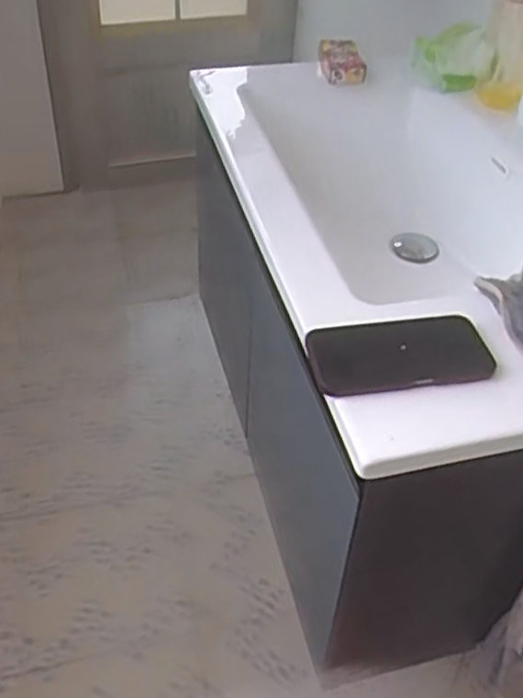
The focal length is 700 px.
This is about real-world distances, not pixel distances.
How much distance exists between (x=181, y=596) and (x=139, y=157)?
52.98 inches

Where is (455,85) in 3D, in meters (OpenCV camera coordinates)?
(0.303, -0.410, 1.066)

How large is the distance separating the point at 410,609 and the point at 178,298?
123.3 cm

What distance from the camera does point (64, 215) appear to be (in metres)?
2.139

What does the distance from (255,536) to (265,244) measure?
2.080ft

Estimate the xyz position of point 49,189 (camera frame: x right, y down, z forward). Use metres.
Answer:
(-0.700, -0.524, 2.254)

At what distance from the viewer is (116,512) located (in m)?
1.487

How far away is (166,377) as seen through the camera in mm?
1754

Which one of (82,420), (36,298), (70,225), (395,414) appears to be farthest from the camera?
(70,225)

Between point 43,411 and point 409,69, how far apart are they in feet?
3.665

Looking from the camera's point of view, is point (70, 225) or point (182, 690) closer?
point (182, 690)

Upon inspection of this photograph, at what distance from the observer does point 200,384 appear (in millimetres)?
1733

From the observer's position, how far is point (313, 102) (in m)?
1.090

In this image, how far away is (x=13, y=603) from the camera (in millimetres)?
1349

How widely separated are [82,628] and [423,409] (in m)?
0.953

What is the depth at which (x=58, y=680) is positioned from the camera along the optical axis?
1269 mm

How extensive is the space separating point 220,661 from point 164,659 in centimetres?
9.9

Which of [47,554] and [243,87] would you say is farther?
[47,554]

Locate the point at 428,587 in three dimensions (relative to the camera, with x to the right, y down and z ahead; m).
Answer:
(0.189, 0.269, 0.834)

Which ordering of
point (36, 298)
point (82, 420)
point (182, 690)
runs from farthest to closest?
point (36, 298) → point (82, 420) → point (182, 690)

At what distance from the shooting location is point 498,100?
3.395 feet

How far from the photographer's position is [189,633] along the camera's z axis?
1.325m

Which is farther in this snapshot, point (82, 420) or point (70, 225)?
point (70, 225)
